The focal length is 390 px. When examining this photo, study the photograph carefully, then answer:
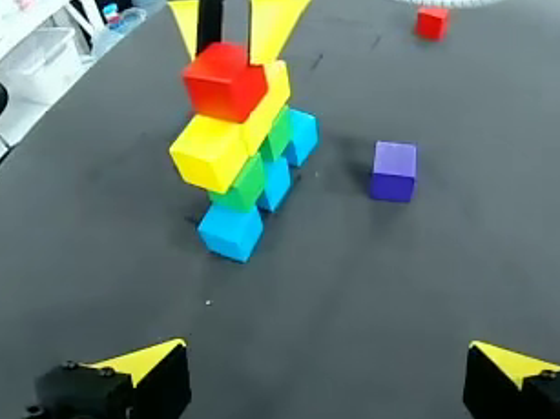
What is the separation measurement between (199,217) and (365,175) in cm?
13.1

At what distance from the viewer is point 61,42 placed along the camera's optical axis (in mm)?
1348

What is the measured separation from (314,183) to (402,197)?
67 mm

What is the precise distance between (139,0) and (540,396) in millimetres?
1972

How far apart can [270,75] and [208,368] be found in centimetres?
18.7

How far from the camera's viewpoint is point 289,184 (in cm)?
28.8

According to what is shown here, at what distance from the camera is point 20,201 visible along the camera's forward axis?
333 millimetres

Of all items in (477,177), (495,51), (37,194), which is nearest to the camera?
(477,177)

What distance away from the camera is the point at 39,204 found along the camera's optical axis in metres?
0.33

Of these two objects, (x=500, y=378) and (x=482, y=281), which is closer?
(x=500, y=378)

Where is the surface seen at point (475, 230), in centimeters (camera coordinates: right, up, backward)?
(13.9, -1.5, -25.0)

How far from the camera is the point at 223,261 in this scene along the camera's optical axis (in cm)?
26.6

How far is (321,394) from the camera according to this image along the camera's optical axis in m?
0.21

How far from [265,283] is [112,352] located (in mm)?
121

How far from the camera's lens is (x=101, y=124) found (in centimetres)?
37.6

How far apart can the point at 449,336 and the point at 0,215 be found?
0.42m

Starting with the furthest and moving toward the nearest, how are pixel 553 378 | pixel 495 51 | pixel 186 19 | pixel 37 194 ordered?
pixel 495 51 → pixel 37 194 → pixel 186 19 → pixel 553 378

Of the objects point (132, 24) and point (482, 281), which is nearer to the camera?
point (482, 281)

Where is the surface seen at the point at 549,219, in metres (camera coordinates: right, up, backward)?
(0.206, -0.008, -0.243)

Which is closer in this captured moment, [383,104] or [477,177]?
[477,177]

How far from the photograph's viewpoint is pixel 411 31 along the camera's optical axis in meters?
0.40

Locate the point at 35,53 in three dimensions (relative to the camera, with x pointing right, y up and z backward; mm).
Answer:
(-1167, 712, -1428)

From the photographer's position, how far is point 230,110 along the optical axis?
7.36 inches
